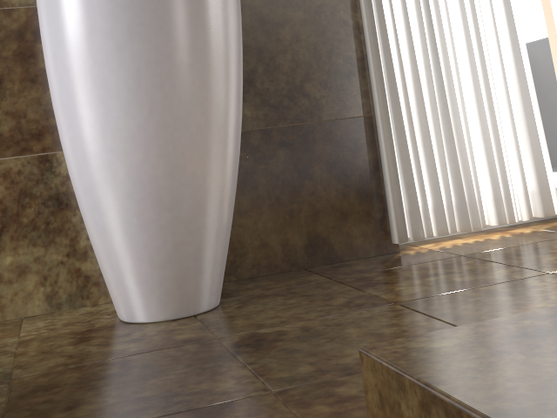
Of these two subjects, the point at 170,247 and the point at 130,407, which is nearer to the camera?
the point at 130,407

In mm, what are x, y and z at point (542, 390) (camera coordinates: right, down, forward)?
(180, 118, 569)

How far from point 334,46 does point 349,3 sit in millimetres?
130

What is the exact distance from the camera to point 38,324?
171cm

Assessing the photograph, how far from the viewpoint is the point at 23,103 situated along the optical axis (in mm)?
1774

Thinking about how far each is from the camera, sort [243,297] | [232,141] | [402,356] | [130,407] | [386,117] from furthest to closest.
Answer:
[386,117], [243,297], [232,141], [130,407], [402,356]

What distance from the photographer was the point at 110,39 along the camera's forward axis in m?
1.42

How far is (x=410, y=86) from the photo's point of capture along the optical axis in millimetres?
2005

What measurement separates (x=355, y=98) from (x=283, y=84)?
20cm

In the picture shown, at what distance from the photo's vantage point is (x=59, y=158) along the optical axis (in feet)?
5.92

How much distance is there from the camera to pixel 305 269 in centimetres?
198

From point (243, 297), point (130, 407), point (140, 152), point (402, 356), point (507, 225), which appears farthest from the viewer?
point (507, 225)

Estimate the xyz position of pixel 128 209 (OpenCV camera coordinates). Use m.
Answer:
(-0.29, 0.00, 1.50)

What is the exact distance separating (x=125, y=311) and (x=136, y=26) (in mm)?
567

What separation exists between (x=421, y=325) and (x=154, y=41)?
2.27 feet

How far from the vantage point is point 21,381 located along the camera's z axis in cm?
127

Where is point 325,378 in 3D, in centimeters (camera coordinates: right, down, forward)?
(6, 21, 109)

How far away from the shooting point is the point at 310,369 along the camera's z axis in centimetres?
114

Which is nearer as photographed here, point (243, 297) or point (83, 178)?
point (83, 178)

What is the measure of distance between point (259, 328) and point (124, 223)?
33 centimetres

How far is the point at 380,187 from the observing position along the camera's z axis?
2.04 metres

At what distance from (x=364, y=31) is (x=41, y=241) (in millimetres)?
963

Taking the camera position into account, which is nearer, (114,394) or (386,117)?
(114,394)
